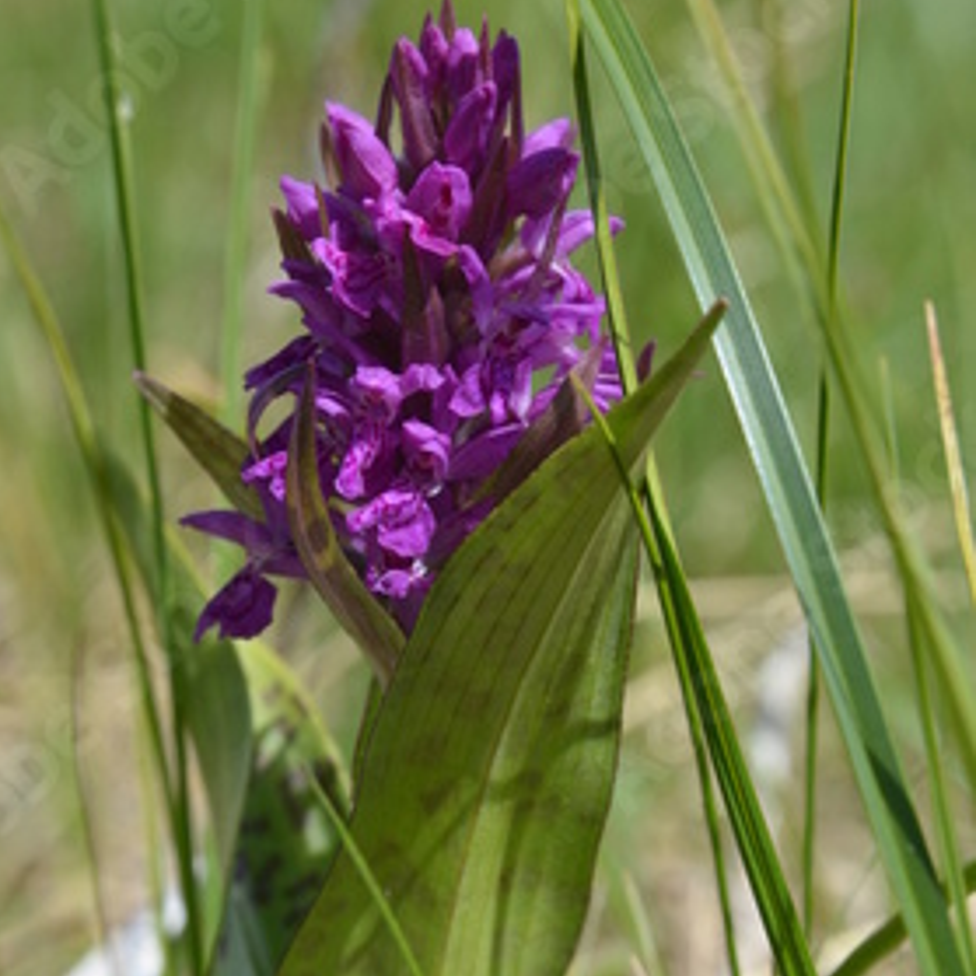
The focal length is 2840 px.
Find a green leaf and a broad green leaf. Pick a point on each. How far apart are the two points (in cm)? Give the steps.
Green leaf: at (330, 550), depth ≈ 22.3 cm
Broad green leaf: at (470, 837), depth ≈ 22.7 cm
Difference in the image plane ≈ 2.6 cm
Depth difference = 22.7 - 22.3 = 0.4 cm
Straight-line distance = sqrt(difference in the image plane^2 + depth difference^2) = sqrt(2.6^2 + 0.4^2) = 2.6 cm
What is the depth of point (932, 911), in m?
0.209
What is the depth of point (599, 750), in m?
0.226
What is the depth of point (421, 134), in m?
0.234
